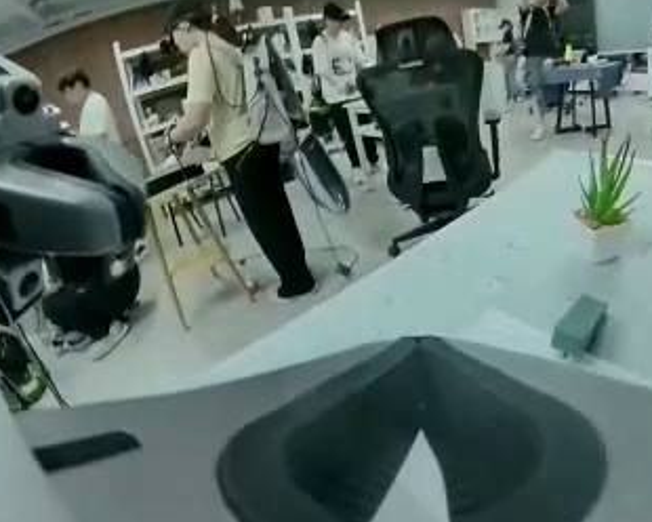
From this vantage point, how far off is the spot at (179,188)? Measure in m. Tell me briefly. Answer: In this image, the depth of the spot at (179,188) is roughly 1.49 meters.
From this vantage point, how far off is the spot at (375,68)? Measure in m. Tell me briefly. Answer: In this image, the depth of the spot at (375,68) is roughly 1.09 meters.
From this vantage point, how far off is the spot at (236,224)? Measure in m. Tell me briefly. Answer: In this image, the depth of the spot at (236,224) is roughly 3.01 meters.
From this vantage point, how far off is the spot at (482,118)? Measure in m. Tell me briefly. Answer: In this image, the depth of the spot at (482,118) is roughly 1.27 meters.
From this vantage point, how far off is the spot at (186,320)? Measure in m. Tell me briefly. Answer: In this image, the depth of the spot at (186,320) is roughly 1.88 meters.
From this vantage point, how far off is the spot at (230,289)? Measure in m. Tell me briefly. Answer: In this image, the depth of the spot at (230,289) is roughly 2.03 meters.
